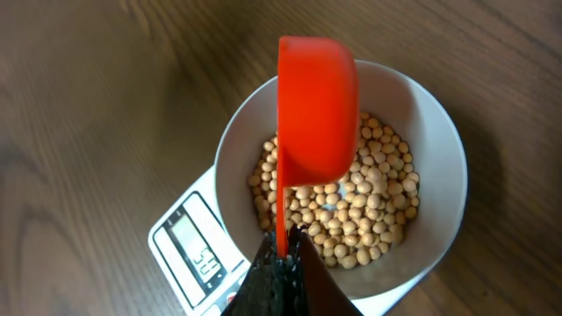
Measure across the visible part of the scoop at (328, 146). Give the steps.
Physical span ≈ 2.9 cm
Edge pixels: (278, 146), (356, 147)
Span in the image = √((356 - 278)² + (147 - 146)²) = 78 px
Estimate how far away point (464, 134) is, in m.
0.207
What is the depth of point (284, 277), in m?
0.071
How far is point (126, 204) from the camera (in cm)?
26.4
